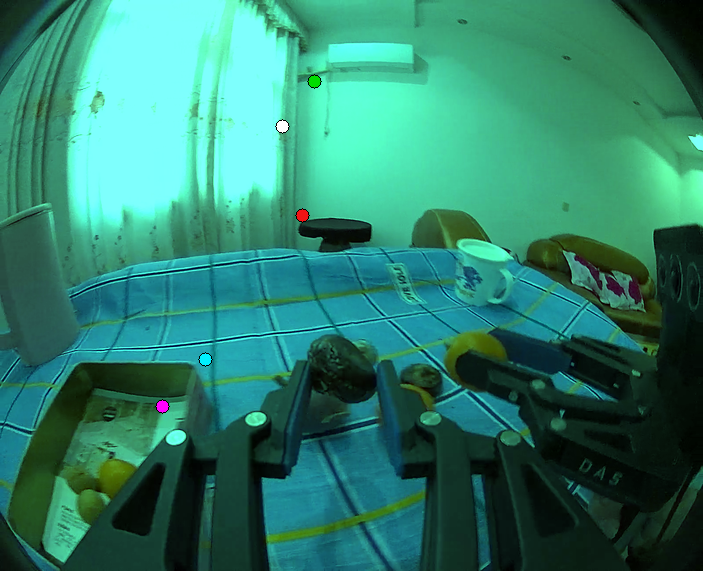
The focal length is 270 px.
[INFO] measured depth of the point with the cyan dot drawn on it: 26.8 centimeters.
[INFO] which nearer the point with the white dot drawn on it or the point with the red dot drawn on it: The point with the white dot drawn on it.
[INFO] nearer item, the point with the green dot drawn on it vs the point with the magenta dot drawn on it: The point with the magenta dot drawn on it.
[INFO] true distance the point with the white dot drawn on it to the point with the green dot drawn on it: 68.9 centimeters.
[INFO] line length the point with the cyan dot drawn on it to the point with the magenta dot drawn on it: 8.3 centimeters.
